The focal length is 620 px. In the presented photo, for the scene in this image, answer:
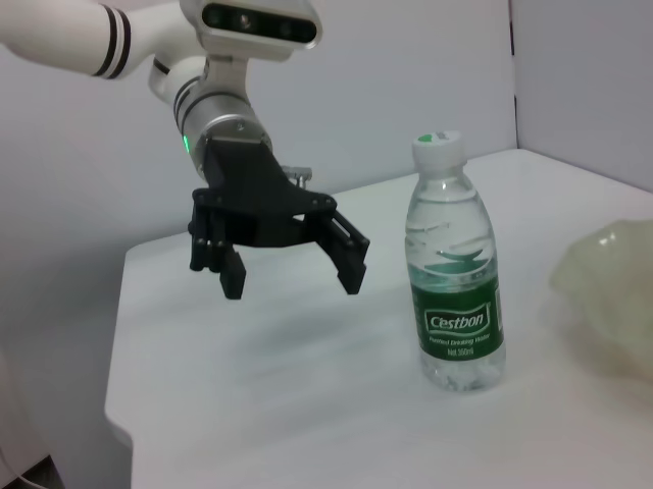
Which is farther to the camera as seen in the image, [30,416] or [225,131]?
[30,416]

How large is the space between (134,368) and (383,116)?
1.639 feet

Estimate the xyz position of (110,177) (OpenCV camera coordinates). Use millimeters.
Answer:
(-289, -89, 807)

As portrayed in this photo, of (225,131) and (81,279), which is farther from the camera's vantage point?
(81,279)

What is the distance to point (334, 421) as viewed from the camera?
42.8cm

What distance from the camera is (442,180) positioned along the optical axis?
0.39 m

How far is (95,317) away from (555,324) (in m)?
0.64

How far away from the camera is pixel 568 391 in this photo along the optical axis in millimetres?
413

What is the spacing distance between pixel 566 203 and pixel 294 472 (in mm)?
476

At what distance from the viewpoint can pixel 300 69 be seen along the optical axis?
815mm

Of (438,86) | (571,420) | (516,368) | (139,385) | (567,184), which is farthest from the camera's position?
(438,86)

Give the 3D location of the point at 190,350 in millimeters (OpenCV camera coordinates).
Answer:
(-127, 94, 551)

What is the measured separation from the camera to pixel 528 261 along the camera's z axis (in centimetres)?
59.5

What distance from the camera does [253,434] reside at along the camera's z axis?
0.43 m

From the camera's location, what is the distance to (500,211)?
2.376 feet

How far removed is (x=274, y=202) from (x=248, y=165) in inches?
1.49

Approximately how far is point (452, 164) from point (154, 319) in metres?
0.37

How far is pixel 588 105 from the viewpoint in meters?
0.76

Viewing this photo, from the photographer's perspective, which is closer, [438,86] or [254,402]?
[254,402]

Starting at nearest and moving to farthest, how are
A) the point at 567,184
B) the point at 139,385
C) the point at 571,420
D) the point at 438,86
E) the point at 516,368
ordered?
the point at 571,420
the point at 516,368
the point at 139,385
the point at 567,184
the point at 438,86

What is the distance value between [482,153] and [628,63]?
0.28 m

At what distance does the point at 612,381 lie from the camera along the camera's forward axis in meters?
0.41

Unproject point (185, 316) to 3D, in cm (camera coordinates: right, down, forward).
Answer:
(-14.8, 7.0, 61.7)
